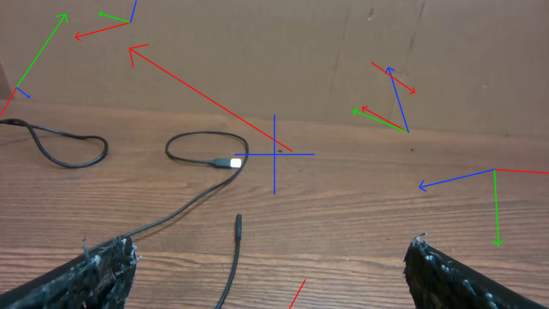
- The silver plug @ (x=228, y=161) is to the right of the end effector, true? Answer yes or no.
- no
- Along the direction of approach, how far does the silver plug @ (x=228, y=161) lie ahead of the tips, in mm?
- 318 mm
